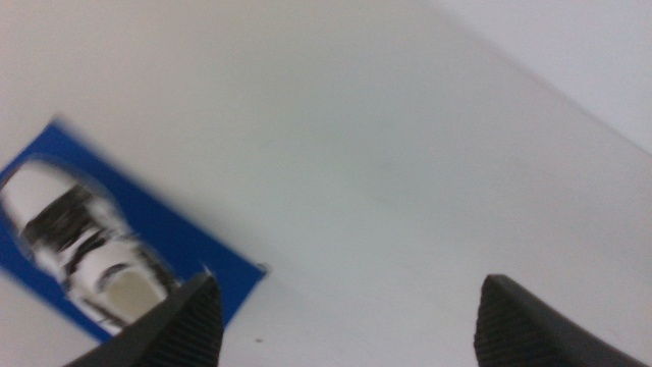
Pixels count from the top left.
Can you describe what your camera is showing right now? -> I see a blurry view of a plain pale surface with a blue rectangular item on the left. A white and black object lies on top of the blue item. Two dark gripper fingers show at the bottom edge of the view.
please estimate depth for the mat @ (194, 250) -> about 35.7 centimeters
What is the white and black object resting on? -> A blue rectangular item.
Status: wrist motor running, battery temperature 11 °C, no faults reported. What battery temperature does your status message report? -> The status message reports a battery temperature of 11 °C.
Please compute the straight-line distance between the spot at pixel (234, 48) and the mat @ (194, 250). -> about 18.7 centimeters
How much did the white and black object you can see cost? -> I can't tell from the image.
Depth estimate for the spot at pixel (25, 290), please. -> about 33.4 centimeters
